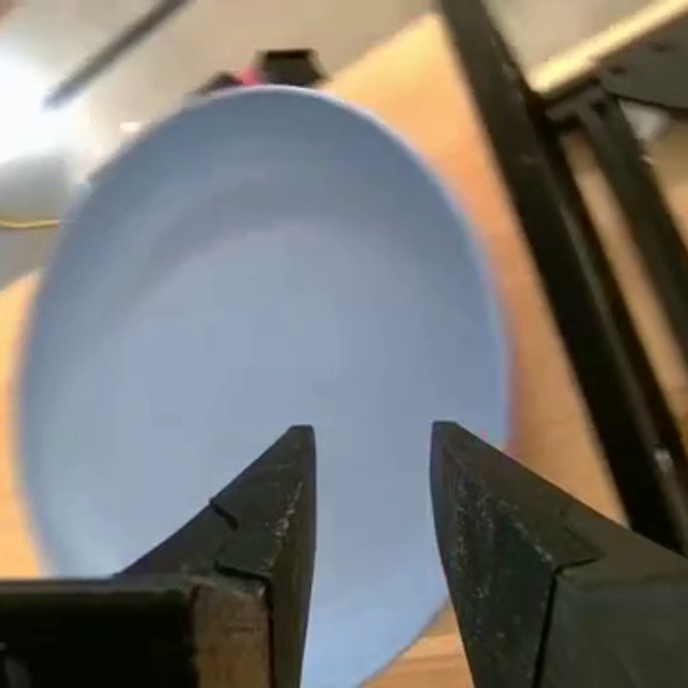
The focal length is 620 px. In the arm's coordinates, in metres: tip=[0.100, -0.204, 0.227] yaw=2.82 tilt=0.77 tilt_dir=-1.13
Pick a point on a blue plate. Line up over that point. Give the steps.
Blue plate: at (257, 364)
Going straight down, the gripper lands at: (522, 450)
Gap right in the image ≈ -0.090 m
Gap up in the image ≈ 0.031 m
Image right, in the arm's axes = (cos(yaw), sin(yaw)) = (cos(2.82), sin(2.82)) = (-0.949, 0.316)
Image up, in the arm's axes = (-sin(yaw), cos(yaw)) = (-0.316, -0.949)
Move = gap right × image right + gap up × image up = -0.090 × (-0.949, 0.316) + 0.031 × (-0.316, -0.949) = (0.076, -0.058) m
Goal = tip + move = (0.100, -0.204) + (0.076, -0.058) = (0.176, -0.262) m
Distance to move = √(0.076² + (-0.058)²) = 0.096 m
Lined up to begin with (within 0.02 m)? 0.096 ≥ 0.02, so no
